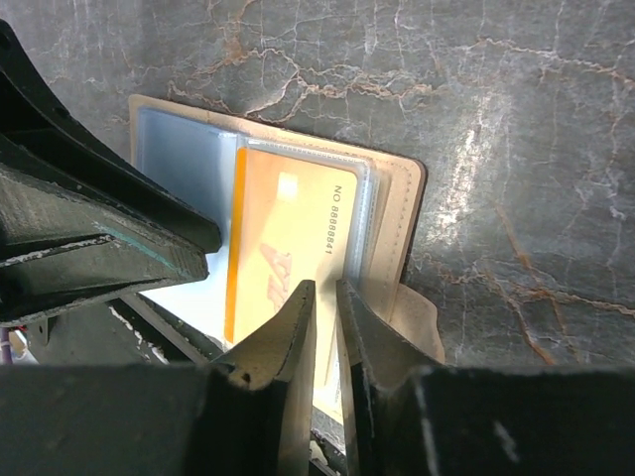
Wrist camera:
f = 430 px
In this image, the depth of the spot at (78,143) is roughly 7 inches.
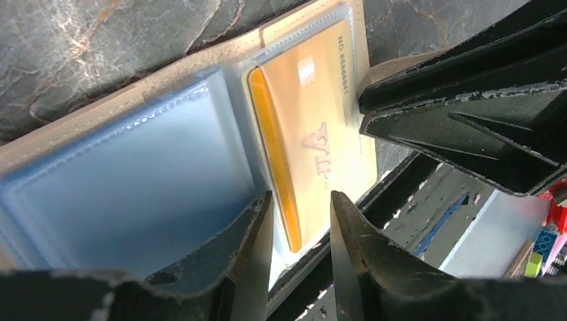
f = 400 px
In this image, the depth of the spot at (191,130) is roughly 5 inches.
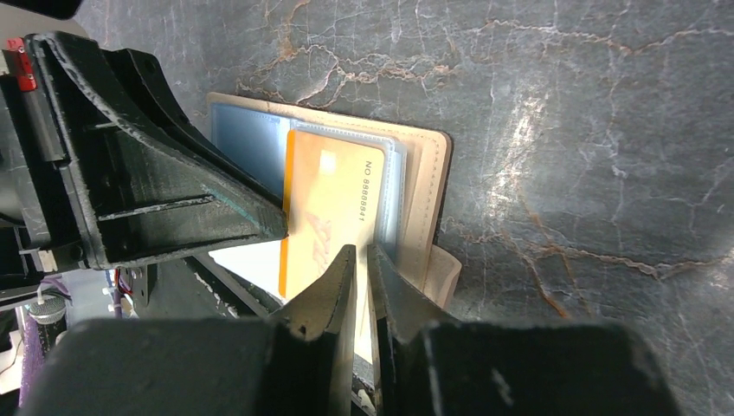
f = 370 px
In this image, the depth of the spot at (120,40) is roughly 13 inches.
